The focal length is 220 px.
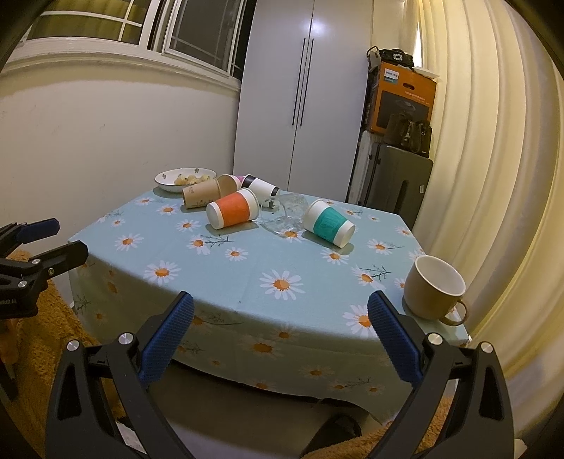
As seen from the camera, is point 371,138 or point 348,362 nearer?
point 348,362

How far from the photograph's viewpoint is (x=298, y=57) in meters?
1.29

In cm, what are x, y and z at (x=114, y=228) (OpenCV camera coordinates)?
(-36.1, -1.3, 37.5)

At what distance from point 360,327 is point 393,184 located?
1155 mm

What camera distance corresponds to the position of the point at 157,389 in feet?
1.46

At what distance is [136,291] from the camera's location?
0.940 feet

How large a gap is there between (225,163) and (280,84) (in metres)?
0.81

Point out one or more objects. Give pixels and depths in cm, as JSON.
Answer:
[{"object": "mug", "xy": [433, 288], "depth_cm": 22.8}, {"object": "orange cup", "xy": [232, 208], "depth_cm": 41.6}]

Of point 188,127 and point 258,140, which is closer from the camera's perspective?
point 188,127

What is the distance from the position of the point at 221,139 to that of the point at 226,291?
153.9 centimetres

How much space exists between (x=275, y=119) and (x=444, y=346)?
179.8cm

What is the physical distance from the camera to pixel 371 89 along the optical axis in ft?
4.17

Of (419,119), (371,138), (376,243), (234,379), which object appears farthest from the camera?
(371,138)

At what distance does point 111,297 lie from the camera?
0.32 m

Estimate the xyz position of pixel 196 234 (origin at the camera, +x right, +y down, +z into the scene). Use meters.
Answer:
(-0.162, 0.001, 0.403)

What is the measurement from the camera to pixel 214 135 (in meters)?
1.41

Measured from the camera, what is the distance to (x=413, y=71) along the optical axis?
3.074 feet

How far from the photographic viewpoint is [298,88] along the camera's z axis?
1417 millimetres
